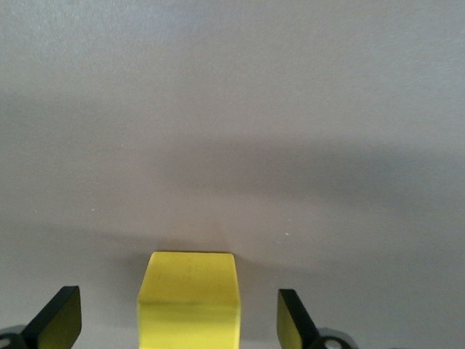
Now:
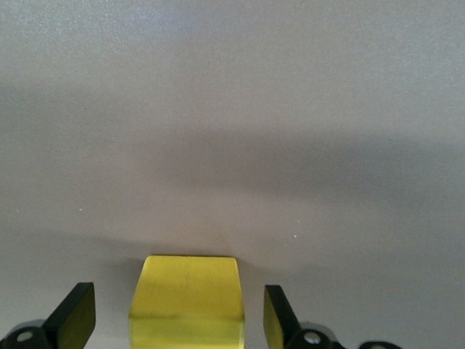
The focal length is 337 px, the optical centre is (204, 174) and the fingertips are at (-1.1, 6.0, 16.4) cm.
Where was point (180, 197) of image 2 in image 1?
[182, 198]
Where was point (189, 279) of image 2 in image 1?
[191, 271]
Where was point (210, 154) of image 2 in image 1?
[210, 160]
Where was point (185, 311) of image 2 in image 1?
[188, 299]
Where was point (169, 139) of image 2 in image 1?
[172, 145]
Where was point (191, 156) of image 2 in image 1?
[192, 161]
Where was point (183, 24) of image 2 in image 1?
[184, 32]
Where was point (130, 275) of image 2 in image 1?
[137, 269]
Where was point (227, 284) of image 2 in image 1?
[225, 276]
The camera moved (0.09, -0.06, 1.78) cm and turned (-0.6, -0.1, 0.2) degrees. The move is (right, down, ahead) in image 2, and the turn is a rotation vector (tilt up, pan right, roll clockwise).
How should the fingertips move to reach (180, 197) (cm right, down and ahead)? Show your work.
In image 1: (182, 198)
Lens distortion: small
With the camera's turn undone = (182, 198) rotated by (0.6, 0.1, -0.2) degrees = (183, 195)
Parallax in x = 183 - 180 = 3 px, too small to triangulate
Depth ≈ 17.6 cm
Right of the camera = (x - centre x) * depth / focal length = (180 - 204) * 17.6 / 337 = -1.3 cm
Down from the camera = (y - centre y) * depth / focal length = (197 - 174) * 17.6 / 337 = 1.2 cm
From the fingertips = (right, down, depth) - fingertips = (-1.3, 1.2, 17.6) - (-1.1, 6.0, 16.4) = (-0.2, -4.8, 1.2) cm
Between the fingers? no
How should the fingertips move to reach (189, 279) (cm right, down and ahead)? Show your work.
In image 1: (191, 271)
Lens distortion: small
With the camera's turn undone = (191, 271) rotated by (0.6, 0.1, -0.2) degrees = (192, 267)
Parallax in y = 267 - 279 = -12 px
Pixels from centre = 267 - 174 = 93 px
Depth = (focal length * move down - pixels from centre * move ahead) / parallax = (337 * (-0.06) - 93 * 1.78) / (-12) = (-20.22 - 165.54) / (-12) = -185.76 / (-12) = 15.5 cm
Right of the camera = (x - centre x) * depth / focal length = (189 - 204) * 15.5 / 337 = -0.7 cm
Down from the camera = (y - centre y) * depth / focal length = (279 - 174) * 15.5 / 337 = 4.8 cm
From the fingertips = (right, down, depth) - fingertips = (-0.7, 4.8, 15.5) - (-1.1, 6.0, 16.4) = (0.4, -1.2, -0.9) cm
Between the fingers? maybe
